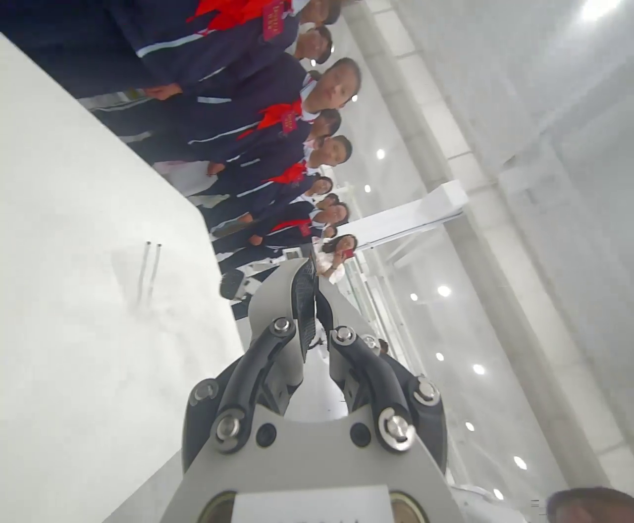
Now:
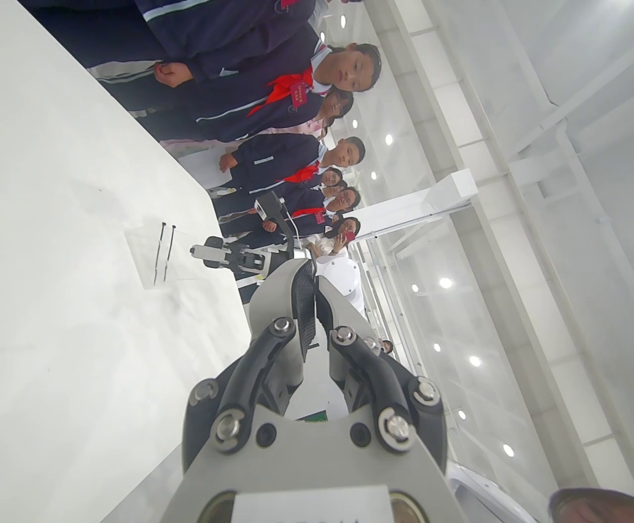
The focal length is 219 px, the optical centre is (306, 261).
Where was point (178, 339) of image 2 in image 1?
[166, 355]
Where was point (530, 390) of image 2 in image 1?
[536, 399]
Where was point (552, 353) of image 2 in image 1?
[555, 359]
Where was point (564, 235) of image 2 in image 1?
[556, 241]
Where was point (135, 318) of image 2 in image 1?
[123, 336]
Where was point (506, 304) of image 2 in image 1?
[505, 311]
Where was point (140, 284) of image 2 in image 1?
[129, 302]
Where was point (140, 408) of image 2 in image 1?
[125, 426]
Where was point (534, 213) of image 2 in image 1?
[524, 220]
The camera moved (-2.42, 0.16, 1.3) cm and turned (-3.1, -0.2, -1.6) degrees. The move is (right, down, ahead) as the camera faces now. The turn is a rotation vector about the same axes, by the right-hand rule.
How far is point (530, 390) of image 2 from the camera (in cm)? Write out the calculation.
Match in image 1: (536, 399)
Lens distortion: small
With the camera's turn undone = (536, 399) rotated by (3.1, 0.2, 1.6) degrees = (526, 390)
Shift in x = 526 - 530 = -4 px, too small to triangulate
Depth ~ 251.2 cm
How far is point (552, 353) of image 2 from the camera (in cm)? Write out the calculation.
Match in image 1: (555, 359)
Lens distortion: small
With the camera's turn undone = (555, 359) rotated by (3.1, 0.2, 1.6) degrees = (548, 352)
Shift in x = 548 - 552 = -4 px, too small to triangulate
Depth ~ 212.8 cm
